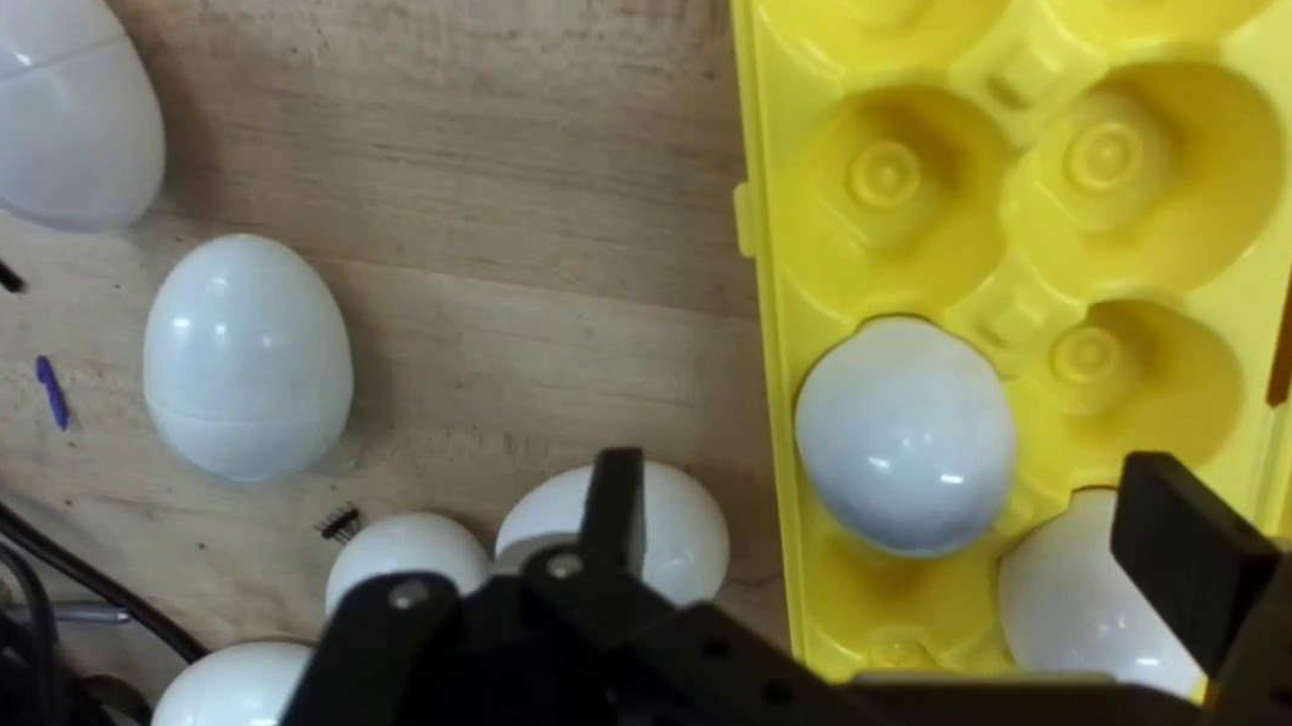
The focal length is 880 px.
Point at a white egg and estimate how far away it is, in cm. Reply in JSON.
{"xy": [901, 421], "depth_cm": 16.4}
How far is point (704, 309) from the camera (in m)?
0.22
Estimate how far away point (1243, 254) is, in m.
0.17
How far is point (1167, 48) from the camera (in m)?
0.16
